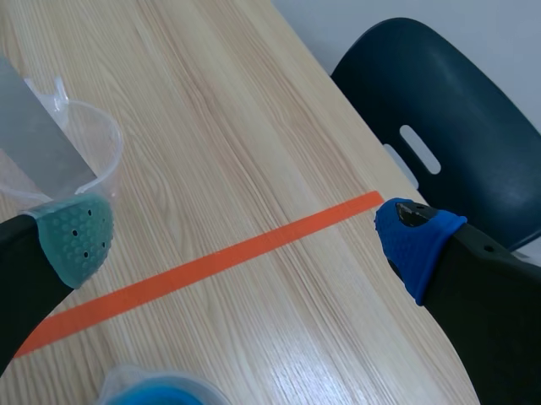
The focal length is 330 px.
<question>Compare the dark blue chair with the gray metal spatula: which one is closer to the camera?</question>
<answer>The gray metal spatula.</answer>
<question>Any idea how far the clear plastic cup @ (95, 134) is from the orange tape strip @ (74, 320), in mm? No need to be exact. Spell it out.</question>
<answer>One hundred fifty-four millimetres.</answer>
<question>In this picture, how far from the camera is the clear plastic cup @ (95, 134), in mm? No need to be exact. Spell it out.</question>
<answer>Two hundred eighty-one millimetres.</answer>
